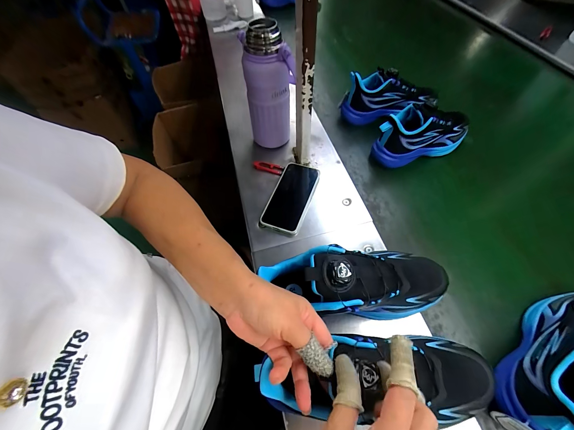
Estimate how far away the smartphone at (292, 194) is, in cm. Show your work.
Edge pixels: (303, 165), (276, 230)
Actual size across the view ~ 14.2 cm
Size in the image = sqrt((303 - 276)**2 + (230 - 165)**2) = 70 px
Focal length ~ 240 px
Distance from the camera = focal length * actual size / size in the image = 240 * 14.2 / 70 = 48.7 cm
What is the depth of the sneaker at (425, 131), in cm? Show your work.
Edge pixels: (370, 149), (468, 123)
Actual size across the view ~ 22.1 cm
Size in the image = sqrt((468 - 370)**2 + (149 - 123)**2) = 101 px
Distance from the camera = focal length * actual size / size in the image = 240 * 22.1 / 101 = 52.5 cm
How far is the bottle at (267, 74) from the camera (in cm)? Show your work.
Edge pixels: (261, 18), (280, 147)
Actual size across the view ~ 26.5 cm
Size in the image = sqrt((280 - 261)**2 + (147 - 18)**2) = 130 px
Distance from the camera = focal length * actual size / size in the image = 240 * 26.5 / 130 = 48.9 cm
